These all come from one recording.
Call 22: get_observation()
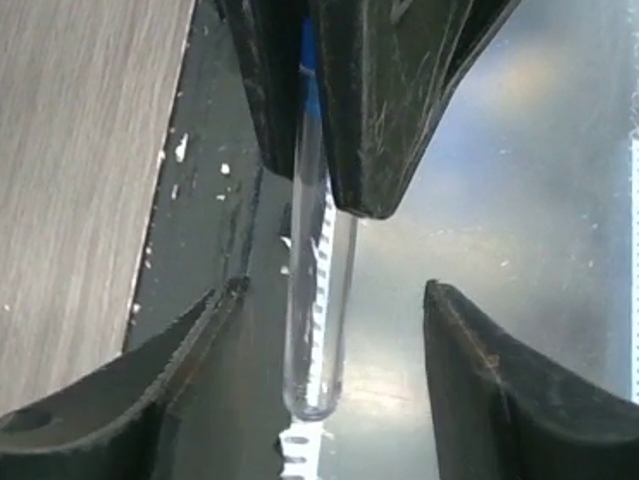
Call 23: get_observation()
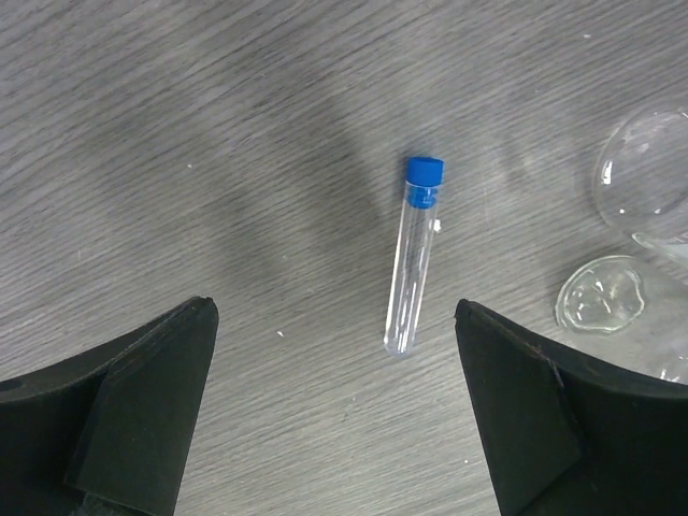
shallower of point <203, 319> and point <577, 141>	Point <203, 319>.
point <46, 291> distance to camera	170 millimetres.
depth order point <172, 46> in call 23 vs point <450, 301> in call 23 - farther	Point <450, 301> in call 23.
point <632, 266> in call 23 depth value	179 millimetres.
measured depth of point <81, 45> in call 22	358 millimetres.
